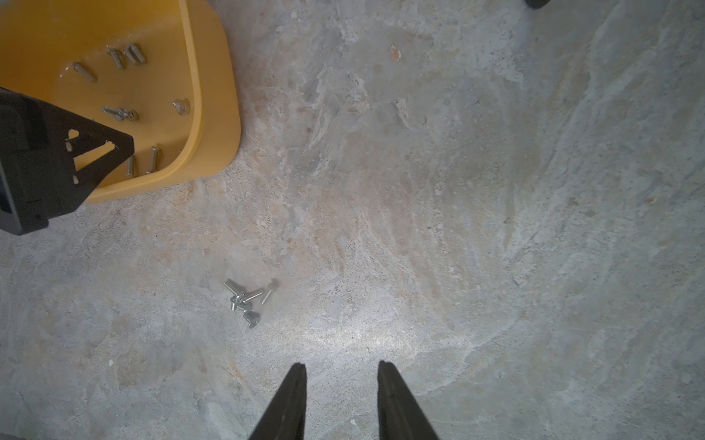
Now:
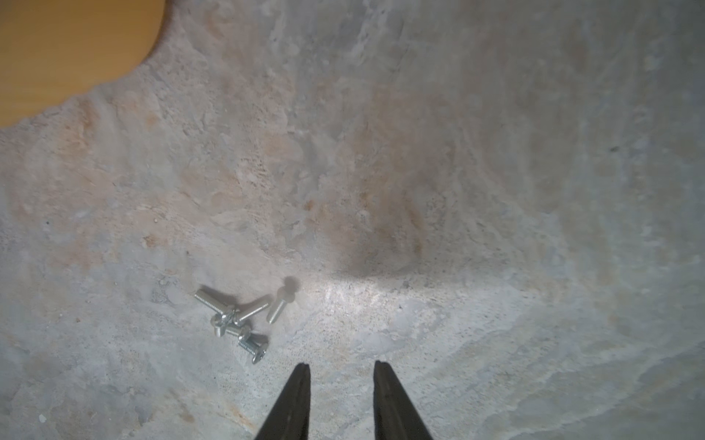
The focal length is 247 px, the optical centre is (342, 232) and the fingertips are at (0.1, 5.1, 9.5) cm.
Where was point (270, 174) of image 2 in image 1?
[272, 223]
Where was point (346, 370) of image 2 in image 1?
[302, 341]
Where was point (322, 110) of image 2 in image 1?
[299, 196]
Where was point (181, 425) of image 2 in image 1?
[197, 375]
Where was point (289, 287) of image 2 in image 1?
[275, 284]
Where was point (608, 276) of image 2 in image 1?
[437, 293]
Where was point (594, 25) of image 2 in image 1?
[412, 174]
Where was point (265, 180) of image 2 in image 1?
[269, 225]
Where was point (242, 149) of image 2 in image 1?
[260, 210]
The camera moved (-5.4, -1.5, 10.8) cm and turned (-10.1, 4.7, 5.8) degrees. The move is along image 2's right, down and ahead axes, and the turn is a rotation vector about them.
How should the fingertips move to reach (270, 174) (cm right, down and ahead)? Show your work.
Match in image 1: (272, 223)
Lens distortion: small
With the camera's turn undone = (272, 223) rotated by (10.1, -4.7, -5.8) degrees = (245, 186)
Parallax in x = 245 - 270 = -25 px
Pixels from centre = 245 - 342 = -97 px
Depth = (focal length * move right - pixels from centre * move ahead) / parallax = (247 * (-5.4) - (-97) * 10.8) / (-25) = (-1333.8 - (-1047.6)) / (-25) = -286.2 / (-25) = 11.4 cm
Right of the camera ~ -3.4 cm
Down from the camera ~ -2.4 cm
From the fingertips = (right, down, depth) - fingertips = (-3.4, -2.4, 11.4) - (0.1, 5.1, 9.5) = (-3.5, -7.5, 1.9) cm
Between the fingers? no
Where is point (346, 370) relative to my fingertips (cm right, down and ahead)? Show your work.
Match in image 1: (302, 341)
Lens distortion: small
With the camera's turn undone = (302, 341) rotated by (10.1, -4.7, -5.8) degrees = (293, 298)
Parallax in y = 298 - 370 = -72 px
Pixels from centre = 298 - 232 = 66 px
Depth = (focal length * move down - pixels from centre * move ahead) / parallax = (247 * (-1.5) - 66 * 10.8) / (-72) = (-370.5 - 712.8) / (-72) = -1083.3 / (-72) = 15.0 cm
Right of the camera ~ 0.3 cm
Down from the camera ~ 7.8 cm
From the fingertips = (right, down, depth) - fingertips = (0.3, 7.8, 15.0) - (0.1, 5.1, 9.5) = (0.2, 2.7, 5.5) cm
Between the fingers? no
